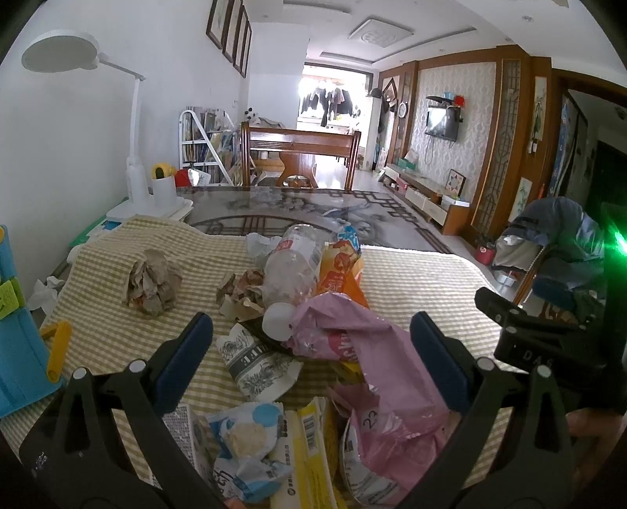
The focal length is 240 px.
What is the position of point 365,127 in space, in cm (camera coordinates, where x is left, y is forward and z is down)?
(-112.1, 457.0, -254.0)

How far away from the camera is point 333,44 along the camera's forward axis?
10.001 ft

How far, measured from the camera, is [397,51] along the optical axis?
283.5 centimetres

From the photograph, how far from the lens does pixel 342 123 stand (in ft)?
15.585

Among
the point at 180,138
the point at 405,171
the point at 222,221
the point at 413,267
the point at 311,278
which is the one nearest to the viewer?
the point at 311,278

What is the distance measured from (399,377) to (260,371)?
11.4 centimetres

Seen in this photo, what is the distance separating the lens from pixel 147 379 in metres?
0.055

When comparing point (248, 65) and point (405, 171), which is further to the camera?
point (405, 171)

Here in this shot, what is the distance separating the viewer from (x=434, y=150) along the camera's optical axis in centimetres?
297.2

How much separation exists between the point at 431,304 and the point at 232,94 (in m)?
2.535

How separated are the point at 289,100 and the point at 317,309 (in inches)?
148.47

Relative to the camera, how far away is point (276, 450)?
125 mm

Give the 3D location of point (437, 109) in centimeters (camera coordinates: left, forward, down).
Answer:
(-178.8, 269.6, -197.0)

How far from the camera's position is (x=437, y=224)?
2.591 m

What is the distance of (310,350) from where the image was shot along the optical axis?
16.9 cm

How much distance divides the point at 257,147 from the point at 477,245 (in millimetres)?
2409

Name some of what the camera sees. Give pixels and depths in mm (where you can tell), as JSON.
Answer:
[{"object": "pink plastic bag", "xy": [376, 360], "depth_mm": 142}, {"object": "white desk lamp", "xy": [133, 165], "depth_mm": 442}, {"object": "clear plastic bottle", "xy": [292, 270]}, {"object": "checked tablecloth", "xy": [411, 282], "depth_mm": 383}, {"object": "orange snack bag", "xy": [339, 274], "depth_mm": 321}, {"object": "blue-white wrapper", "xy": [247, 435], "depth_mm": 131}]

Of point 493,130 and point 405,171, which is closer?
point 493,130
